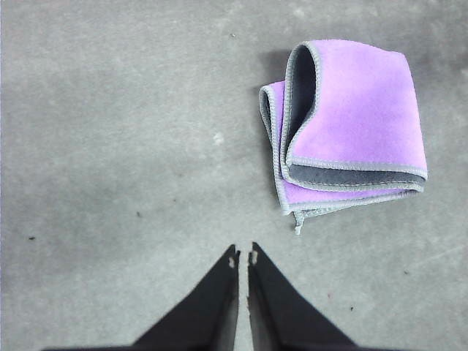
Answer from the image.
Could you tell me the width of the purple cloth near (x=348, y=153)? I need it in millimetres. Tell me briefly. In reality, the purple cloth near (x=348, y=153) is 126 mm wide.
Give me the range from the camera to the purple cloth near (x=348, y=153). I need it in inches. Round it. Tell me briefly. Seen from the camera, the purple cloth near (x=348, y=153) lies at a depth of 11 in.
